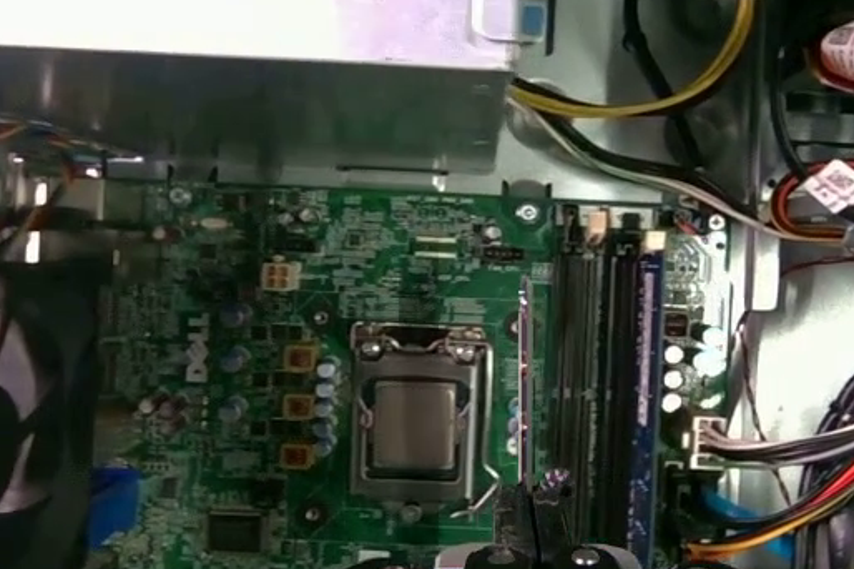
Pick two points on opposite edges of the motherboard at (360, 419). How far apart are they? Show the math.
Real size ≈ 19.9 cm
Endpoints: (114, 411), (659, 430)
Apparent size = √((659 - 114)² + (430 - 411)²) = 545 px
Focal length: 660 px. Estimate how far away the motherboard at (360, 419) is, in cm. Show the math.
Distance = focal length · real size / apparent size = 660 · 19.9 / 545 = 24.1 cm
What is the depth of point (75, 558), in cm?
19.0
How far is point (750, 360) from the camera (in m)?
0.266
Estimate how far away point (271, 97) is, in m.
0.139
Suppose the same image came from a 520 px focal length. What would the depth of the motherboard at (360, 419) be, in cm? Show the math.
Distance = focal length · real size / apparent size = 520 · 19.9 / 545 = 19.0 cm
